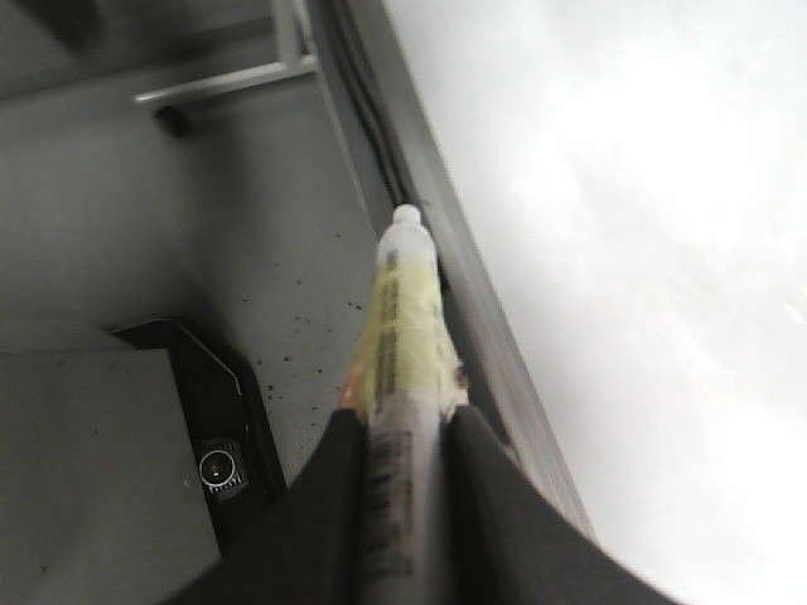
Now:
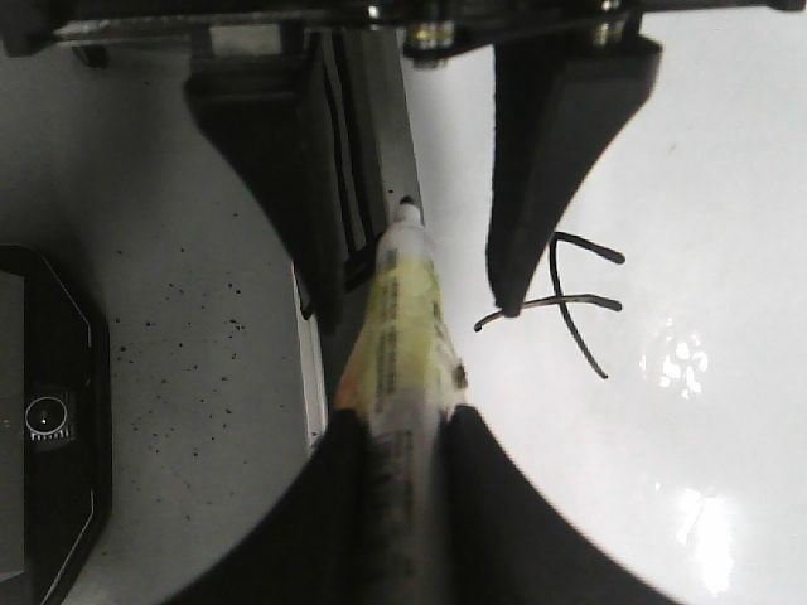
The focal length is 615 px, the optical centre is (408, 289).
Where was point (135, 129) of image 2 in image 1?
[229, 182]
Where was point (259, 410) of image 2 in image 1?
hidden
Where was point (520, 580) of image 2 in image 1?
on the gripper
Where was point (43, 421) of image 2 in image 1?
[215, 474]
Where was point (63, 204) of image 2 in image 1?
[188, 270]
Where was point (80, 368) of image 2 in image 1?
[236, 417]
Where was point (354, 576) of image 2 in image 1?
on the gripper
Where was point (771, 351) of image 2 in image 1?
out of view
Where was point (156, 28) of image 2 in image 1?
moved
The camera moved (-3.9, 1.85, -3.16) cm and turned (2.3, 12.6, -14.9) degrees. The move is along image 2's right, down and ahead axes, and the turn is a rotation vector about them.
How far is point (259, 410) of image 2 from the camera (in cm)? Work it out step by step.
Same point in image 1: hidden, so can't triangulate
Depth by eye ≈ 107.6 cm
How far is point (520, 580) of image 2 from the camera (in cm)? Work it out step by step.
Same point in image 1: it moves with the camera, so can't triangulate
Depth by eye ≈ 6.5 cm
